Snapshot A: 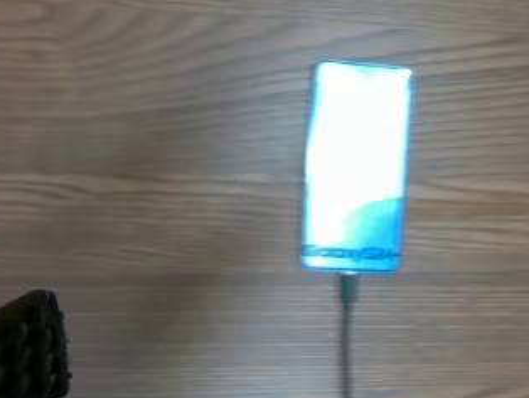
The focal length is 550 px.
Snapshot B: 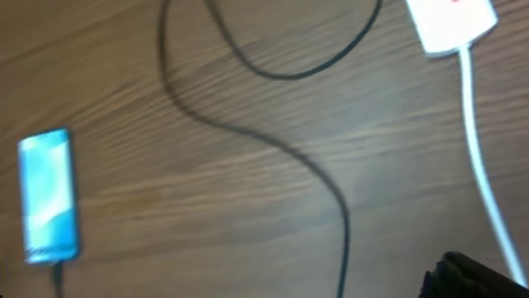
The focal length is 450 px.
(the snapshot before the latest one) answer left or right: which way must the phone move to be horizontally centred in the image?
left
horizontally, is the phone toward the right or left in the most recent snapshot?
left
